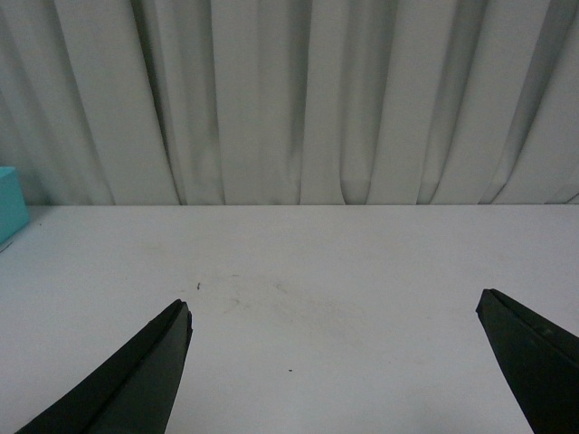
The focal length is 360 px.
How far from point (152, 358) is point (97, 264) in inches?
21.22

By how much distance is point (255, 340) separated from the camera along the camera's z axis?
0.42m

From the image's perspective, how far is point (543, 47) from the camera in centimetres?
52.0

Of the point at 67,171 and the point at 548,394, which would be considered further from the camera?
the point at 67,171

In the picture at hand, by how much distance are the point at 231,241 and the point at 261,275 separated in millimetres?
105

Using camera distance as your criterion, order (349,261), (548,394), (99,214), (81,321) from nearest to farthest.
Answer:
(548,394), (81,321), (349,261), (99,214)

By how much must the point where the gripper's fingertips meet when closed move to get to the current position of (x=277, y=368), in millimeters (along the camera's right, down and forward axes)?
(-21, 136, 287)

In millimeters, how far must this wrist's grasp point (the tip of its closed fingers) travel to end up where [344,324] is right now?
363

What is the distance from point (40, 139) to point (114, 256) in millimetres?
238

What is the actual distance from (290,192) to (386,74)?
247 millimetres

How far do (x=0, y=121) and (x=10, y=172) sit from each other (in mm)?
81

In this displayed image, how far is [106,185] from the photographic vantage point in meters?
0.65

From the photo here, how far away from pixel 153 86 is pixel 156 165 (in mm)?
130

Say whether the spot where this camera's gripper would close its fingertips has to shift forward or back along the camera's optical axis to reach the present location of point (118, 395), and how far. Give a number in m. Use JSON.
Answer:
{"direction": "back", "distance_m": 0.032}

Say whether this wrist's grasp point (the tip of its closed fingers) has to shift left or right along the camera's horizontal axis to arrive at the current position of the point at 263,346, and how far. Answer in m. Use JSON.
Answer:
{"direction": "left", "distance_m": 0.038}

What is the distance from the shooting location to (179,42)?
509mm

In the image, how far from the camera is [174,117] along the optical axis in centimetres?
56.2

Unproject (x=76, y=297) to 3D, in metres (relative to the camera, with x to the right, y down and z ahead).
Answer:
(-0.290, 0.104, 0.485)

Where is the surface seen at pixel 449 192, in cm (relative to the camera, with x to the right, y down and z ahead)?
(28.6, -5.3, 64.5)

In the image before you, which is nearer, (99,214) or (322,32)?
(322,32)

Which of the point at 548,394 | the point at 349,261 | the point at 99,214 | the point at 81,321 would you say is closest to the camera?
the point at 548,394

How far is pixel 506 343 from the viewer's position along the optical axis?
0.09 m

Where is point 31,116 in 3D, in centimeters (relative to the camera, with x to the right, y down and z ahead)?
(-41.4, -16.9, 57.1)

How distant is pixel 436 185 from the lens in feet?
2.12

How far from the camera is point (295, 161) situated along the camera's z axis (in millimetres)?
617

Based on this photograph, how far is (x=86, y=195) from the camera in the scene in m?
0.66

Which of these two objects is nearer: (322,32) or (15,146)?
(322,32)
